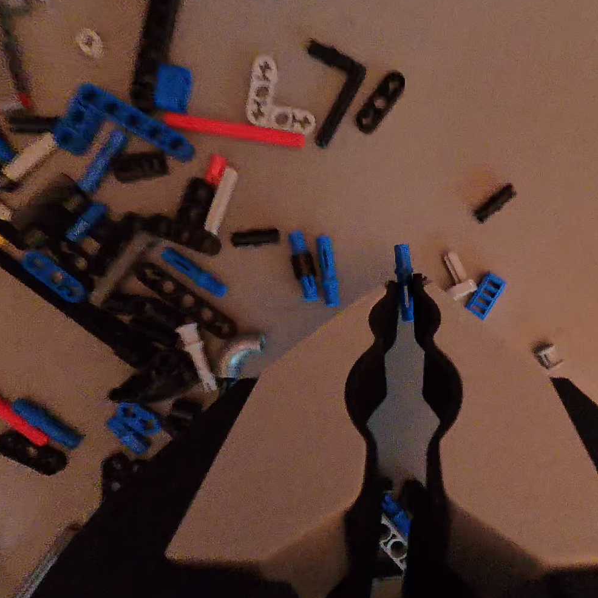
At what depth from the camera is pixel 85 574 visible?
66mm

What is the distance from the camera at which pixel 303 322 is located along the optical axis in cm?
17.8

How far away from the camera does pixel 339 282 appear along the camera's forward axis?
17.6 centimetres

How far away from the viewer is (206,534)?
68 mm

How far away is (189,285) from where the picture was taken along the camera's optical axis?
187 mm

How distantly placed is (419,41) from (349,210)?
0.065 meters

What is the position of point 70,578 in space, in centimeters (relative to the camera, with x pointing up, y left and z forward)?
(-3.5, 2.7, 6.6)

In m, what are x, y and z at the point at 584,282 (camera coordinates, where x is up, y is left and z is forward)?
(0.006, -0.104, 0.160)

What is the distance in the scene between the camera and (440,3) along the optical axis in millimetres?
175

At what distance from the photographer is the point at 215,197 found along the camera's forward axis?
18.1cm

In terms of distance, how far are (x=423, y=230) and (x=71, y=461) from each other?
148mm

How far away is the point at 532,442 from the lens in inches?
2.86

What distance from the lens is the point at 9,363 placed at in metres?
0.195

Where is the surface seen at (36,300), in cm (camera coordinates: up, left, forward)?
(-0.2, 8.7, 19.5)
